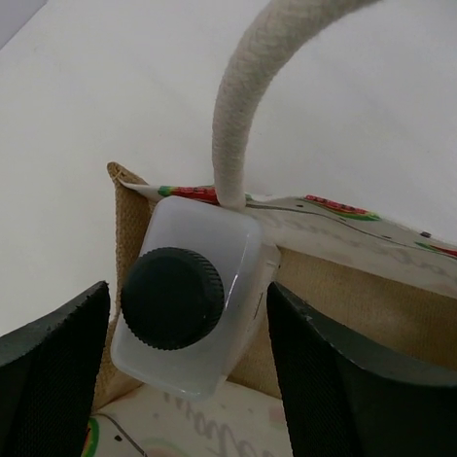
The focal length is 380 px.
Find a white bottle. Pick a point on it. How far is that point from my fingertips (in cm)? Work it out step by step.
Where the fingertips would meet: at (186, 288), depth ≈ 14.9 cm
White bottle: at (193, 294), depth ≈ 12.5 cm
Ahead = object depth − fingertip depth = 12.5 − 14.9 = -2.4 cm
Right of the fingertips ≈ 0.3 cm
Down from the fingertips ≈ -0.1 cm
Distance = √(ahead² + right² + down²) = √((-2.4)² + 0.3² + (-0.1)²) = 2.4 cm
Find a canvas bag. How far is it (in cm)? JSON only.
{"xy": [452, 333], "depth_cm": 26.0}
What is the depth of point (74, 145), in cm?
36.1
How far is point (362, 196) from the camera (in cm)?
28.7
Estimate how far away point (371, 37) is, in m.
0.299
